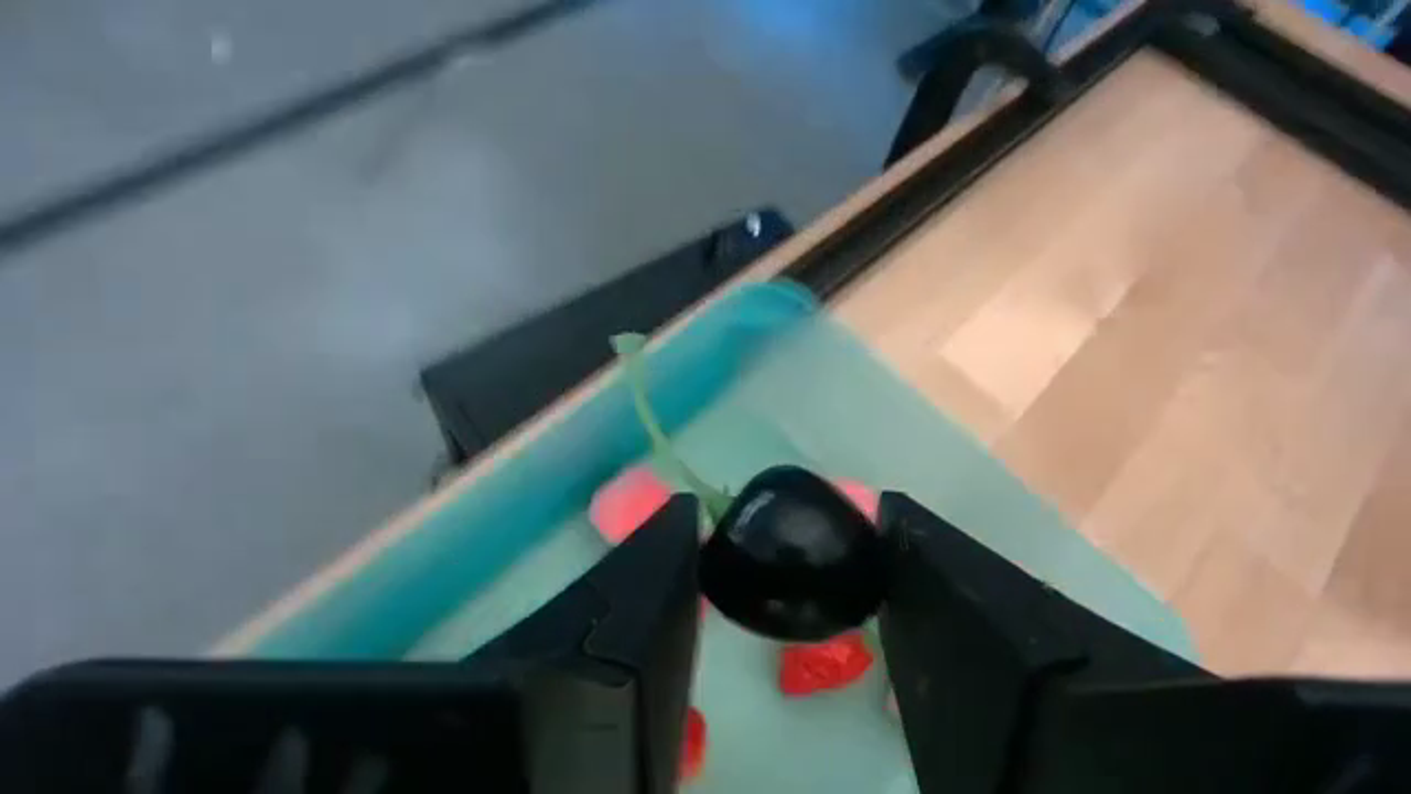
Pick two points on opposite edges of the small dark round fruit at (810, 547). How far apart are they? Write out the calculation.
Actual size ≈ 2.3 cm
Edges: (752, 630), (846, 496)
Size in the image = √((846 - 752)² + (630 - 496)²) = 164 px
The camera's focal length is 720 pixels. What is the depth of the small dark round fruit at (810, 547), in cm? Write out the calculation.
Depth = focal length · actual size / size in the image = 720 · 2.3 / 164 = 10.1 cm
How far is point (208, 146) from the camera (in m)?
1.45
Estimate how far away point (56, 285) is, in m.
1.22
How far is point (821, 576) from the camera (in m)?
0.10
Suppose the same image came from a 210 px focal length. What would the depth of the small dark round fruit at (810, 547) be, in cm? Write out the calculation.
Depth = focal length · actual size / size in the image = 210 · 2.3 / 164 = 2.9 cm
